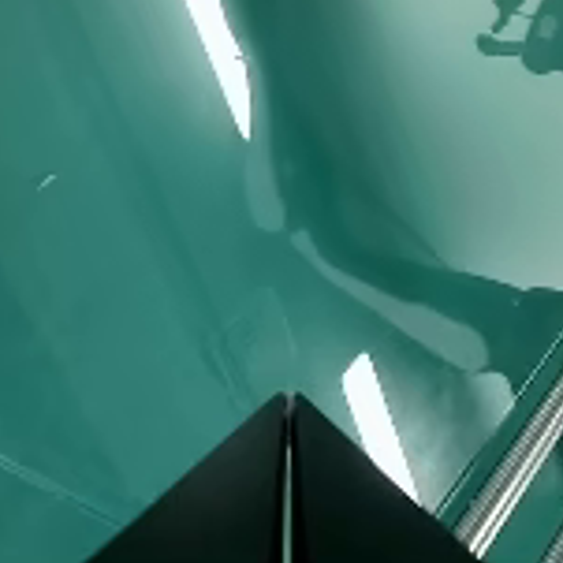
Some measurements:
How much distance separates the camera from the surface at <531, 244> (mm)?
approx. 649 mm
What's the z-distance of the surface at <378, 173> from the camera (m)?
approx. 0.522 m
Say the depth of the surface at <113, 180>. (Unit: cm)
approx. 39.8 cm
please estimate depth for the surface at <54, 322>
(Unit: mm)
approx. 388 mm
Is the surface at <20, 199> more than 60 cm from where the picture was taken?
no
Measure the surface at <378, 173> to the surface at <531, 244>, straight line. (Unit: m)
approx. 0.182 m
